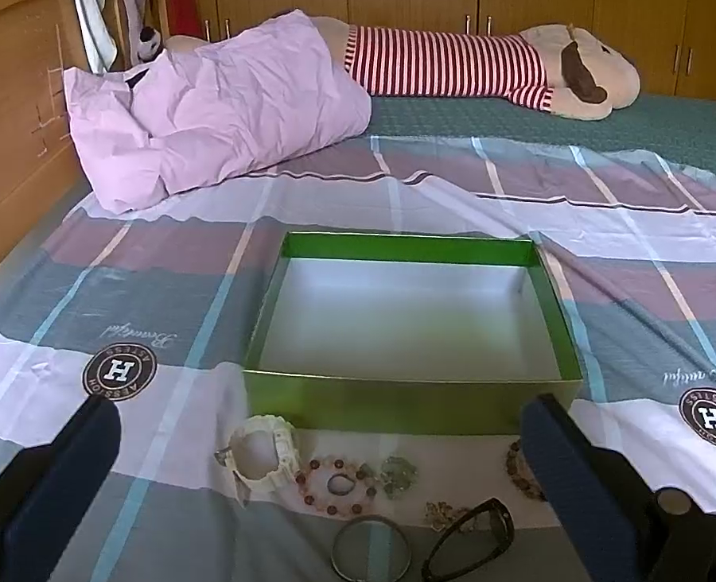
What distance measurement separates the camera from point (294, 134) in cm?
79.9

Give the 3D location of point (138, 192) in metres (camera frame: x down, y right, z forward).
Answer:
(-0.148, -0.333, 0.682)

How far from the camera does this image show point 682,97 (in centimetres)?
129.9

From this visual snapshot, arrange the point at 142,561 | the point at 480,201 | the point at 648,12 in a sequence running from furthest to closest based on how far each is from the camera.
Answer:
1. the point at 648,12
2. the point at 480,201
3. the point at 142,561

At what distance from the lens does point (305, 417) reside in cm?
40.1

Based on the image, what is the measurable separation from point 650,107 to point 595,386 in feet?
3.792

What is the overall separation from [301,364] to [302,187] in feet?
1.214

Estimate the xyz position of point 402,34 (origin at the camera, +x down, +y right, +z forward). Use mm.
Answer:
(-653, 123, 1129)

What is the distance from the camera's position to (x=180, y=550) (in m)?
0.314

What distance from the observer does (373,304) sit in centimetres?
53.9

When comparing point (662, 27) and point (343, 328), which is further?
point (662, 27)

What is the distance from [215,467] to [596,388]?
0.359 m

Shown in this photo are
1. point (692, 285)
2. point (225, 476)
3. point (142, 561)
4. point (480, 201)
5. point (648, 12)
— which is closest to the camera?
point (142, 561)

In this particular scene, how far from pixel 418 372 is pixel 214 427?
0.639 ft

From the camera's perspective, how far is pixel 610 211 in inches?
27.64

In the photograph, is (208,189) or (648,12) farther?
(648,12)

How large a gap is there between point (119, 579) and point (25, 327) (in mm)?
349

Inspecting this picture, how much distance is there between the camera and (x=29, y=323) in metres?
0.496

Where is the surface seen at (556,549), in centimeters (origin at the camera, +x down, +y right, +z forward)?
(19.9, 15.4, 31.5)

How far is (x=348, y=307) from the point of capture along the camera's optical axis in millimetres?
534

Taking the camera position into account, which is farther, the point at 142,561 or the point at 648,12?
the point at 648,12

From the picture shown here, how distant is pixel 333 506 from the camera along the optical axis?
351 mm

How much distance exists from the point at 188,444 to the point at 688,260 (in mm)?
684
